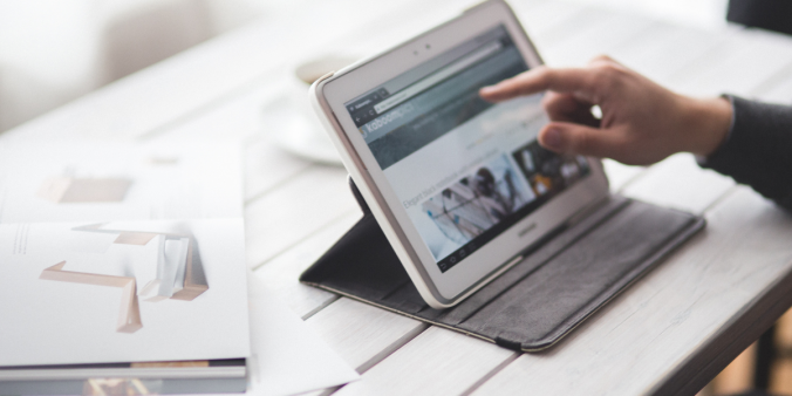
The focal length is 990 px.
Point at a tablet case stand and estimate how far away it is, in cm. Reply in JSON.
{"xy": [525, 285], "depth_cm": 65.5}
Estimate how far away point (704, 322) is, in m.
0.617
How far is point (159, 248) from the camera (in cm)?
62.8
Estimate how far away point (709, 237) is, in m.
0.701
